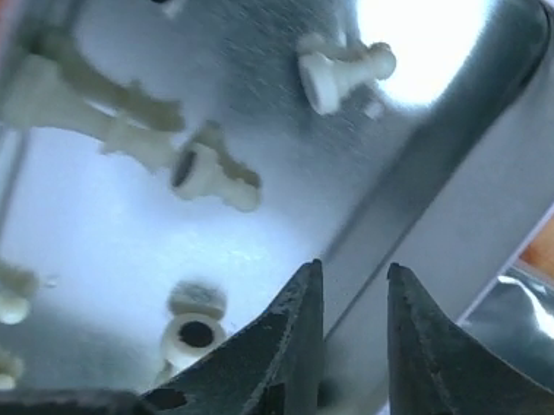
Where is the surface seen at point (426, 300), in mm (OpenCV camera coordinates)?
(27, 17, 114)

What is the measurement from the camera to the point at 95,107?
0.573 feet

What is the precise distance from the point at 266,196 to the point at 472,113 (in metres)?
0.065

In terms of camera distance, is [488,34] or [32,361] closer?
[488,34]

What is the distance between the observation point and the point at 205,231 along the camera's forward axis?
0.640 feet

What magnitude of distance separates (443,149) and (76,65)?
4.05 inches

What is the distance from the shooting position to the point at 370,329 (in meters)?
0.206

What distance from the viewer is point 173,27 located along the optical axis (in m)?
0.164

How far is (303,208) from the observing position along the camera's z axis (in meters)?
0.192

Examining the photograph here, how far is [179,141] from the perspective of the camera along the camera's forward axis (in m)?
0.180

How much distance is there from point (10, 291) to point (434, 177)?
133mm

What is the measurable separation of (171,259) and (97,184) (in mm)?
32

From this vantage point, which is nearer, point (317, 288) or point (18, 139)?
point (317, 288)

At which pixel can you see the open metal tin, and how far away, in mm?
(547,37), 166 mm

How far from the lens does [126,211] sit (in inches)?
7.52

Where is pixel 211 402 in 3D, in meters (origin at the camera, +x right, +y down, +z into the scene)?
(-0.007, 0.022, 0.073)

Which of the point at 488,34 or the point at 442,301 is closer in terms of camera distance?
the point at 488,34

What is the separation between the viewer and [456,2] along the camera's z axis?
161mm
